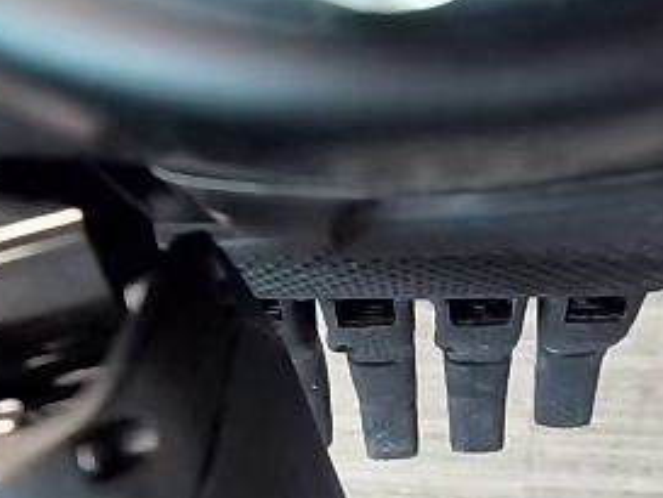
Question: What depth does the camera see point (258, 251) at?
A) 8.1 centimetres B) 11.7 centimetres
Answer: A

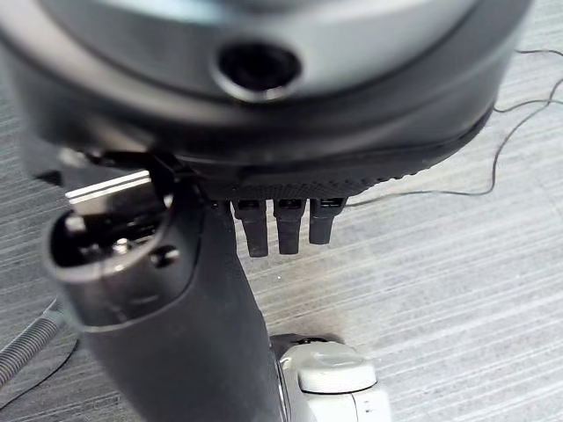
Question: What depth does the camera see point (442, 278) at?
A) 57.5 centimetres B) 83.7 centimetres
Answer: A

